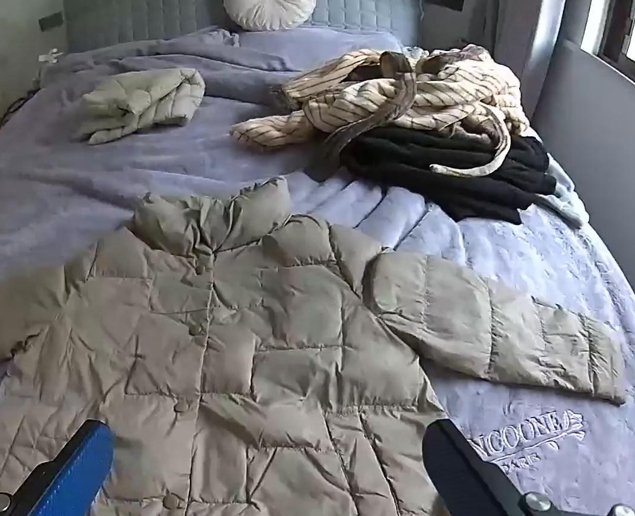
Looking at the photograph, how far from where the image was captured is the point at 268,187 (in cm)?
53.4

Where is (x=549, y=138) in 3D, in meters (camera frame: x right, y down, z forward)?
(1.004, -0.548, 1.294)

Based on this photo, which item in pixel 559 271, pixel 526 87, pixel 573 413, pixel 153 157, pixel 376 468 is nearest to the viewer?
pixel 376 468

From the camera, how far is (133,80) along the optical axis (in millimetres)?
841

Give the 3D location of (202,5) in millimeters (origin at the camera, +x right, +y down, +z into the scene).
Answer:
(-450, -1162, 1307)

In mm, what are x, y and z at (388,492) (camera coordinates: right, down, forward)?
(72, 208, 281)

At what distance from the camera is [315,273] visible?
0.475 m

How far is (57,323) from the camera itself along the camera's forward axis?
1.289 feet

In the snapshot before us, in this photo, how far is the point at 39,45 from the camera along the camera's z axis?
1.317m

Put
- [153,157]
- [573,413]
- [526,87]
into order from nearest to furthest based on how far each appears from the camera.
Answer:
1. [573,413]
2. [153,157]
3. [526,87]

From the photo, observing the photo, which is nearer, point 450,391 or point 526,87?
point 450,391

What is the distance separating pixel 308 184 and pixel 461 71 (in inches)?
15.98

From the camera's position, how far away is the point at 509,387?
0.401 m

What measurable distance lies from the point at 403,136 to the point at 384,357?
43.6 centimetres

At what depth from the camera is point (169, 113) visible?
32.68 inches

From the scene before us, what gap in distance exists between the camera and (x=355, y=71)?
84.4cm

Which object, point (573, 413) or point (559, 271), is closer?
point (573, 413)

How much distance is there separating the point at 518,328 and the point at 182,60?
1272 millimetres

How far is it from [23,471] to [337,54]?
58.41 inches

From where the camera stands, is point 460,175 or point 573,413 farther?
point 460,175

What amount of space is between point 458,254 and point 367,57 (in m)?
0.582

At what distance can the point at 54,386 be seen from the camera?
336mm

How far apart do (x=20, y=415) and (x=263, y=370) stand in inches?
11.83
